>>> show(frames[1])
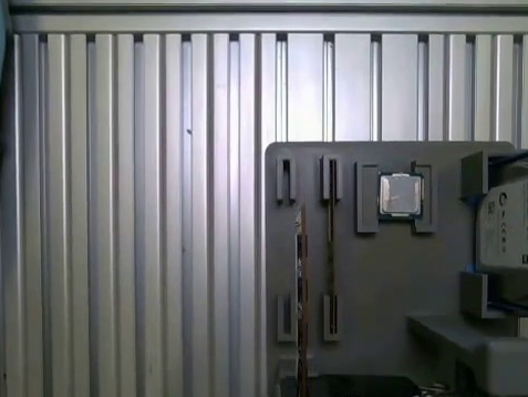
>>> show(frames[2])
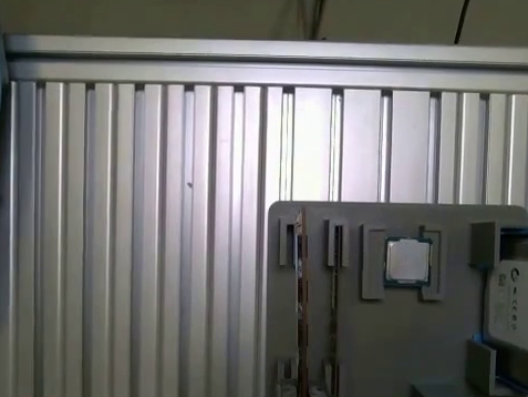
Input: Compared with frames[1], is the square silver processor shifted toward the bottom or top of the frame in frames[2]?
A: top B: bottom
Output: B
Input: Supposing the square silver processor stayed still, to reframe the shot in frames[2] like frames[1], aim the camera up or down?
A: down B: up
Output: A
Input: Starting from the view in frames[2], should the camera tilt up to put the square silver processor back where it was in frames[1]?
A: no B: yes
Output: A
